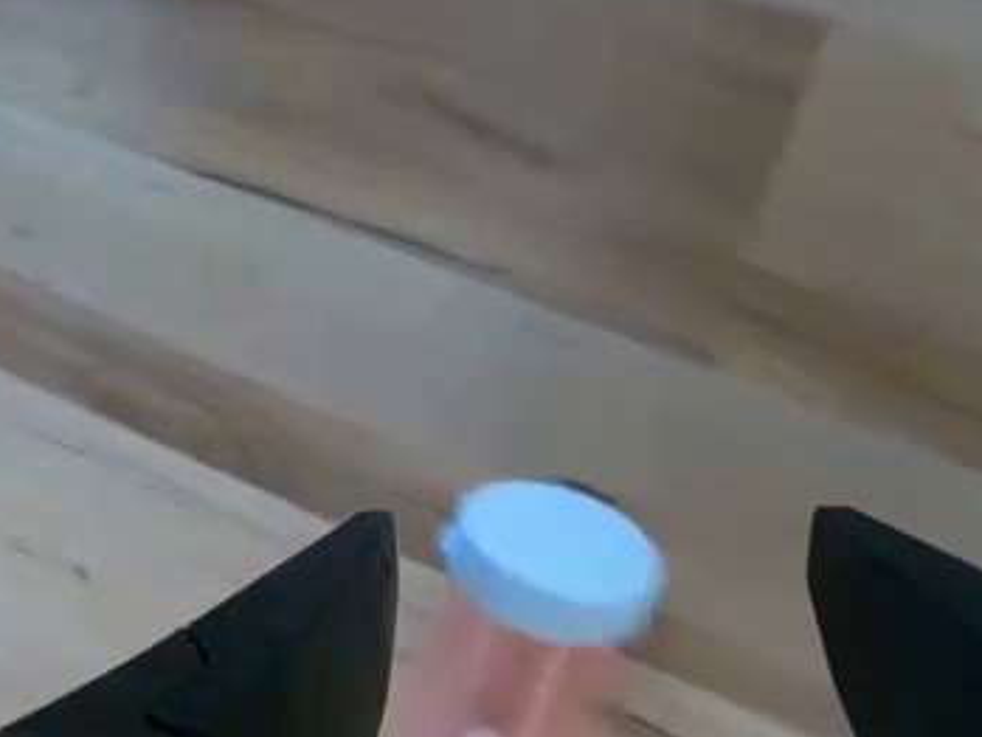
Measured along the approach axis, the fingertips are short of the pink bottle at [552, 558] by 1 cm.
